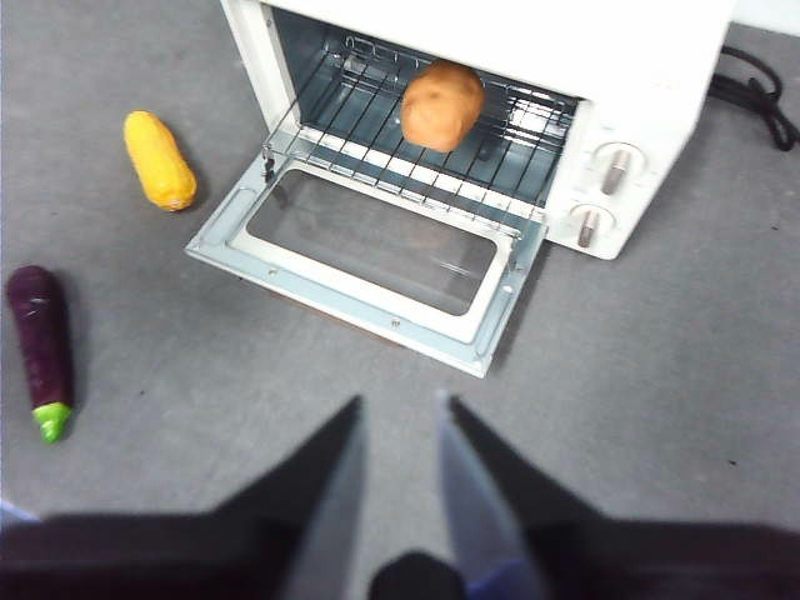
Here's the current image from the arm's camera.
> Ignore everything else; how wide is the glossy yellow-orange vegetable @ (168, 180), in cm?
About 4.5 centimetres
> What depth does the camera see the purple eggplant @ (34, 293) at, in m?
About 0.501 metres
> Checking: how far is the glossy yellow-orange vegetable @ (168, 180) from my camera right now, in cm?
About 55.4 centimetres
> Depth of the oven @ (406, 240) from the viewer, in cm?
About 56.5 centimetres
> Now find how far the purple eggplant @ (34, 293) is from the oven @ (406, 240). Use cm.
About 34.0 centimetres
